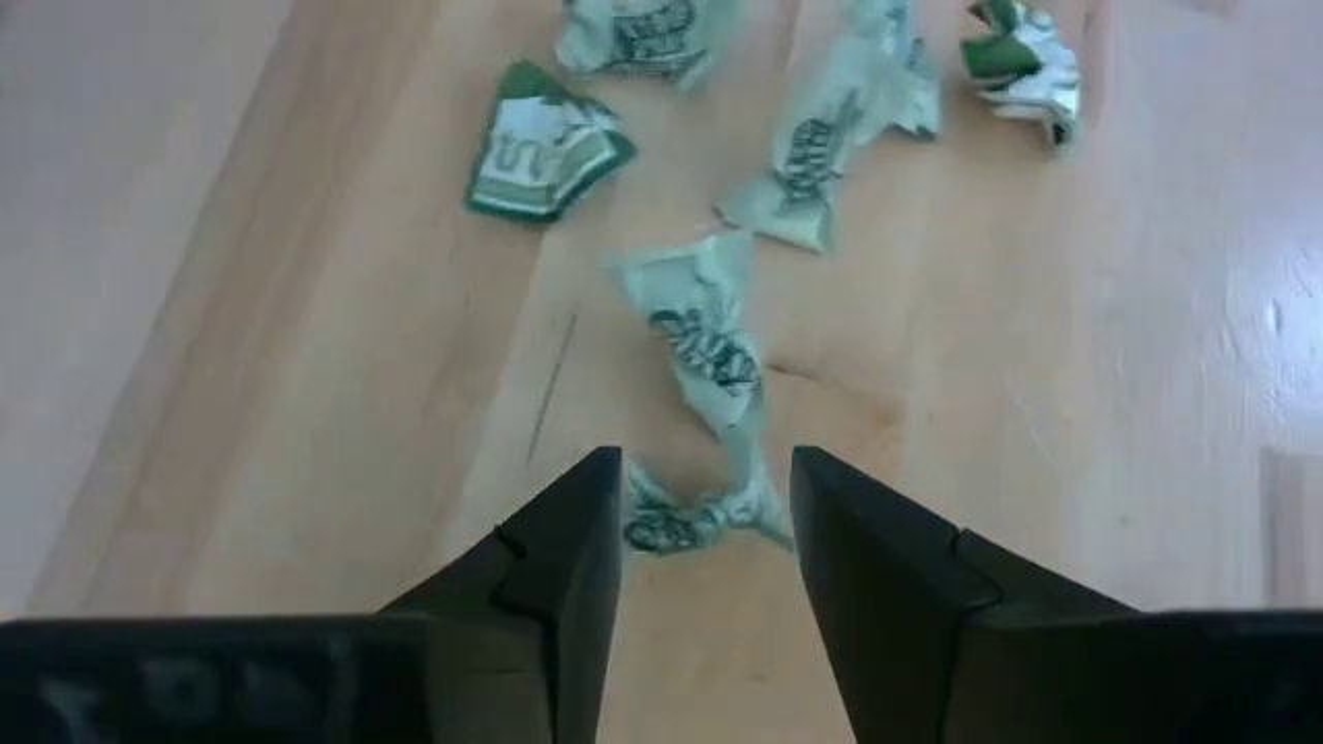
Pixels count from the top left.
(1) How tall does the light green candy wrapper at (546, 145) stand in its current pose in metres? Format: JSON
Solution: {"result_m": 0.019}
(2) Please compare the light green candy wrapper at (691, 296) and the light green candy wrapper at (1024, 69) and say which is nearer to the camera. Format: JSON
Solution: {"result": "light green candy wrapper at (691, 296)"}
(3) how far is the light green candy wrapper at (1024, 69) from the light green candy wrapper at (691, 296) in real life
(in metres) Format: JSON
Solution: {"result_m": 0.105}
